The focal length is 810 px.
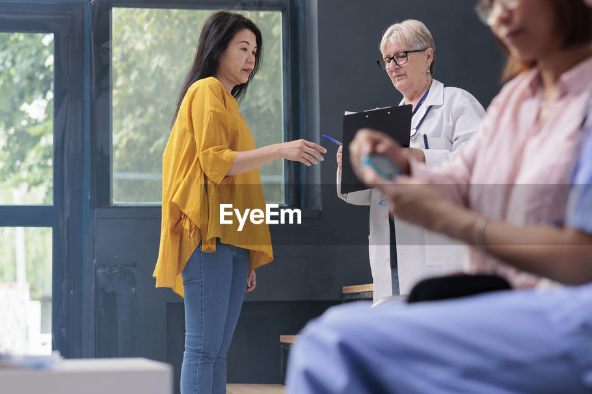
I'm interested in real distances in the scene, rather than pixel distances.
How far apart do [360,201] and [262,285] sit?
789 mm

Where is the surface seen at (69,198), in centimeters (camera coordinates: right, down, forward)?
(-96, 1, 347)

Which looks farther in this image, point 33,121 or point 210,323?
point 33,121

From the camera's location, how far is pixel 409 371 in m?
0.81

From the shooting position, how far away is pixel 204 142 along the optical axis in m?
2.53

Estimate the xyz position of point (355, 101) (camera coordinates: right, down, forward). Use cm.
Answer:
(26, -41, 347)

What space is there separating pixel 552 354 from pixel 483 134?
1.62 ft

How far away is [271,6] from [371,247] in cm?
148

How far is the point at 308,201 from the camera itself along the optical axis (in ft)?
11.6

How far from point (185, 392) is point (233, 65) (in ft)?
3.46

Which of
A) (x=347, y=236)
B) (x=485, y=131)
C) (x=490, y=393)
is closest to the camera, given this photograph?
(x=490, y=393)

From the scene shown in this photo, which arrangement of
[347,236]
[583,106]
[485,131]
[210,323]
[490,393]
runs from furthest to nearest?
1. [347,236]
2. [210,323]
3. [485,131]
4. [583,106]
5. [490,393]

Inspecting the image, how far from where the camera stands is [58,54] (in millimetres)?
3521

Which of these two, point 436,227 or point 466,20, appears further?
point 466,20

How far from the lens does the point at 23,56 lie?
3.53 m

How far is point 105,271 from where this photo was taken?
3.30 meters

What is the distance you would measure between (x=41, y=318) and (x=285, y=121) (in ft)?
4.39

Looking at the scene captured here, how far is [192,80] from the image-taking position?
106 inches

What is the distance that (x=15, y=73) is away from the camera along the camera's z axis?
11.5 ft

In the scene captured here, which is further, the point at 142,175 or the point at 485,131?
the point at 142,175

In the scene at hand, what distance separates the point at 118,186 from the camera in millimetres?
3482

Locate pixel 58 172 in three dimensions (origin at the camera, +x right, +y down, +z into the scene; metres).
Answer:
(-1.01, -0.10, 3.49)

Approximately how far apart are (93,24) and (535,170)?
2.85 m
